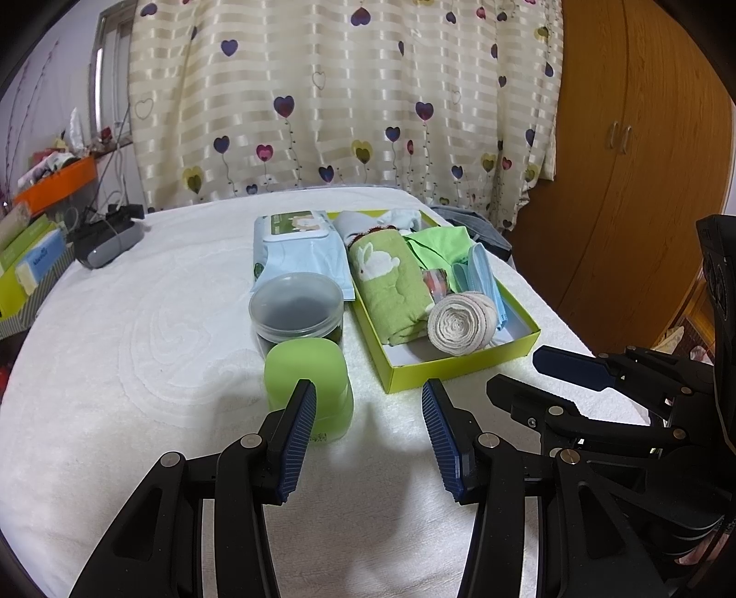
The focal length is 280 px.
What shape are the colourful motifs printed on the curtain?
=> Hearts
Say which is nearer to the lens: the green jar at (333, 381) or pixel (181, 201).
=> the green jar at (333, 381)
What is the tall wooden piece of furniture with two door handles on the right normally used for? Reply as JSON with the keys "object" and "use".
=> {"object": "wardrobe", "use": "storing clothes and other belongings"}
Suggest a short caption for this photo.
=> Robot grippers over household items on a white-covered surface
